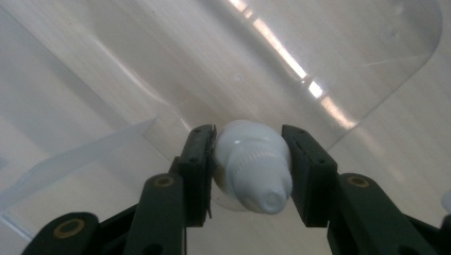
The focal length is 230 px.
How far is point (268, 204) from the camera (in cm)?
6.8
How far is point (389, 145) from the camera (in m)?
0.149
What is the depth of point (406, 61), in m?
0.138
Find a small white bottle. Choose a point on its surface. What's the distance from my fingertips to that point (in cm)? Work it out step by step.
Where the fingertips would meet: pixel (243, 140), depth ≈ 11.2 cm
Small white bottle: pixel (252, 176), depth ≈ 7.2 cm
Ahead = object depth − fingertip depth = 7.2 − 11.2 = -4.0 cm
Right of the fingertips ≈ 0.0 cm
Down from the fingertips ≈ 0.9 cm
Total distance = √(ahead² + right² + down²) = √((-4.0)² + 0.0² + 0.9²) = 4.1 cm
